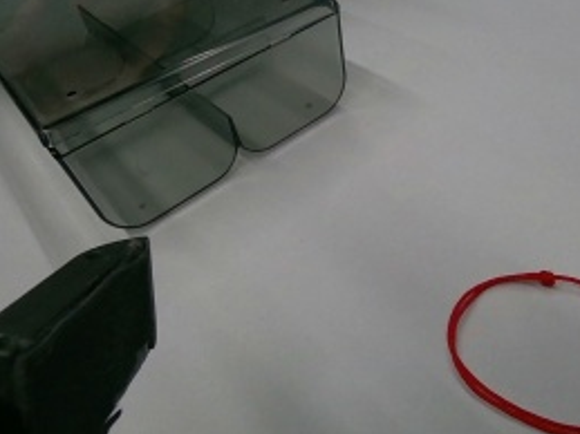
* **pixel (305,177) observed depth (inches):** 7.9
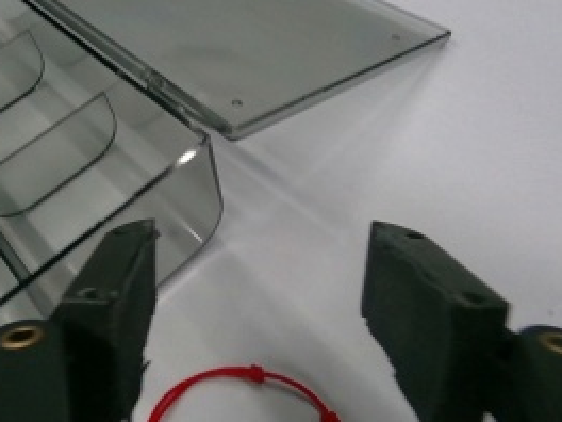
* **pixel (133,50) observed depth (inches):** 8.3
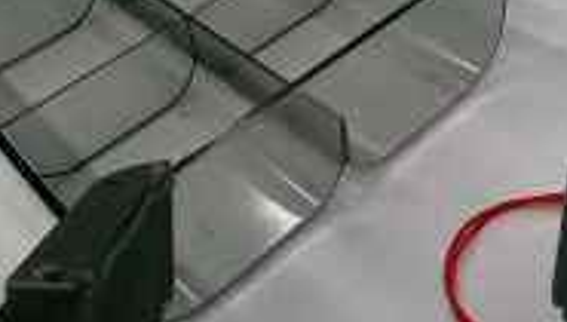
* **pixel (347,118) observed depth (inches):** 5.9
